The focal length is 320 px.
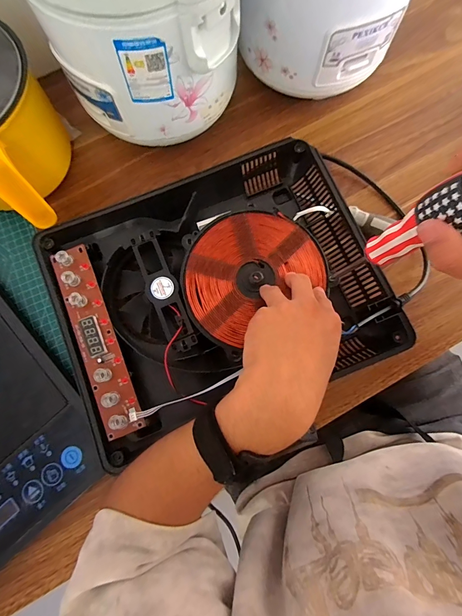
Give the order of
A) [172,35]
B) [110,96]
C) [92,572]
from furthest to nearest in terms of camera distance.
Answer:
[110,96]
[172,35]
[92,572]

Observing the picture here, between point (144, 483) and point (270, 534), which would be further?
point (270, 534)

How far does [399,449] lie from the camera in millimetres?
397

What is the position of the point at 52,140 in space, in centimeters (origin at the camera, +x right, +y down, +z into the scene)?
(-21.9, -20.6, 39.3)

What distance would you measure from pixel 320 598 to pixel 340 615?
0.02 metres

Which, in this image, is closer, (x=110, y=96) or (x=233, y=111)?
(x=110, y=96)

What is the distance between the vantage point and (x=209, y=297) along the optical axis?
349 mm

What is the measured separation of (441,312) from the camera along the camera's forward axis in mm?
390

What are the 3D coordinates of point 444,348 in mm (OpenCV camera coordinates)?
(256, 48, 384)

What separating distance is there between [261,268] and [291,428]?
0.19 meters

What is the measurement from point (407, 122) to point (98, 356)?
0.50 metres

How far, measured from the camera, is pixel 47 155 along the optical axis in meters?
0.38

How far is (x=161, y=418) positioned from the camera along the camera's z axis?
0.35m

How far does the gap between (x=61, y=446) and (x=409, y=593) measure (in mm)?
338

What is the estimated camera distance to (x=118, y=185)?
0.44m

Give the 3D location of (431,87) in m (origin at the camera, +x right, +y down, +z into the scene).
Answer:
(0.283, -0.310, 0.451)

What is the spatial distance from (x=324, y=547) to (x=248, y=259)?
0.27 m

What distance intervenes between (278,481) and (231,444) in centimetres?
30.8

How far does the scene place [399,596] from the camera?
20.1 cm

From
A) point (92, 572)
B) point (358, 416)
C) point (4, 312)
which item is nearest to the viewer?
point (92, 572)

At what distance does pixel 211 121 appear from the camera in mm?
403

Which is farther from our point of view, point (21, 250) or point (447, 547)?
point (21, 250)

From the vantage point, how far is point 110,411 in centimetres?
32.5
